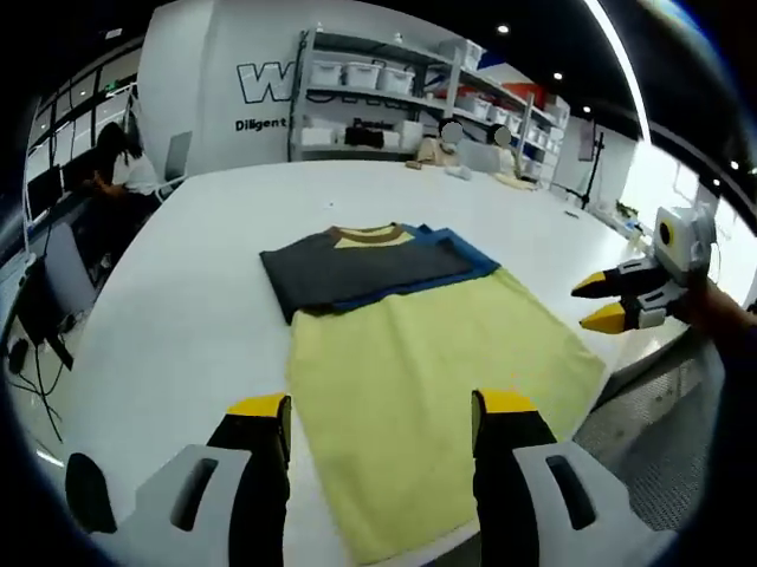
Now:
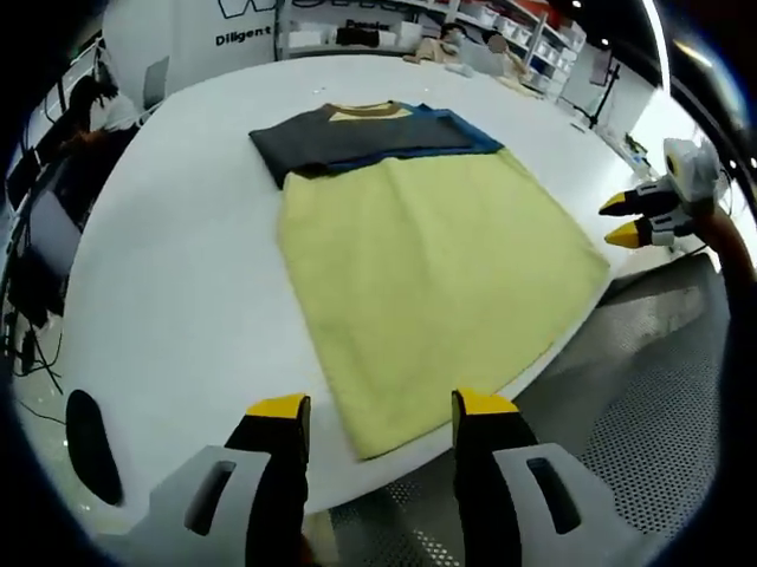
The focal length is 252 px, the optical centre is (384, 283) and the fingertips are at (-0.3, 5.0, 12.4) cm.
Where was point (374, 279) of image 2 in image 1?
[375, 421]
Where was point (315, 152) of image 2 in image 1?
[321, 290]
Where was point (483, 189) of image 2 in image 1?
[479, 315]
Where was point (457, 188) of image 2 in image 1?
[454, 322]
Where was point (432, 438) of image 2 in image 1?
[425, 549]
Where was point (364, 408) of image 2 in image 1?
[363, 530]
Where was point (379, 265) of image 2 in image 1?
[379, 408]
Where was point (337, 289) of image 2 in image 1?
[342, 430]
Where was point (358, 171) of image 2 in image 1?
[362, 310]
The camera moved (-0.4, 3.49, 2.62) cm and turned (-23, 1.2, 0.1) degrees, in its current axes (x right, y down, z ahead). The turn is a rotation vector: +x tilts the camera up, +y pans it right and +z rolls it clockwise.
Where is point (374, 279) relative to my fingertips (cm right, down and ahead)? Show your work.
In image 1: (375, 421)
Lens distortion: too large to triangulate
Estimated depth ≈ 18.3 cm
Right of the camera = (x − centre x) × depth / focal length = (374 − 384) × 18.3 / 252 = -0.7 cm
Down from the camera = (y − centre y) × depth / focal length = (279 − 283) × 18.3 / 252 = -0.3 cm
From the fingertips = (right, down, depth) − fingertips = (-0.7, -0.3, 18.3) − (-0.3, 5.0, 12.4) = (-0.4, -5.3, 5.9) cm
Between the fingers? no
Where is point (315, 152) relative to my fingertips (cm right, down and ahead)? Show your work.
In image 1: (321, 290)
Lens distortion: too large to triangulate
Estimated depth ≈ 24.0 cm
Right of the camera ≈ -7.5 cm
Down from the camera ≈ -14.2 cm
From the fingertips = (right, down, depth) − fingertips = (-7.5, -14.2, 24.0) − (-0.3, 5.0, 12.4) = (-7.2, -19.2, 11.6) cm
Between the fingers? no
